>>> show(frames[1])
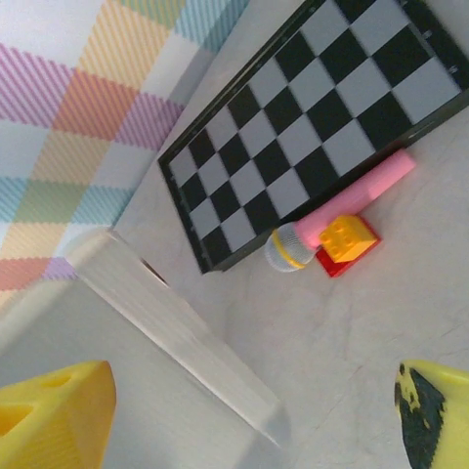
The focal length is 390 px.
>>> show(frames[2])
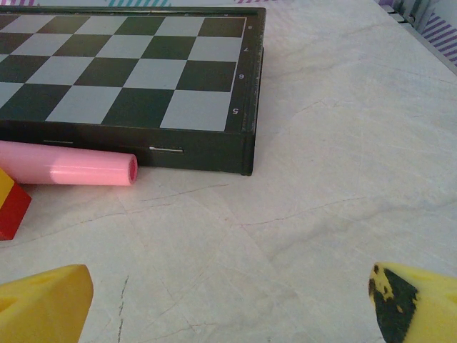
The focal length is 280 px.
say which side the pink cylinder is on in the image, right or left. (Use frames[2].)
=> left
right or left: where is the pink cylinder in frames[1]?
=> right
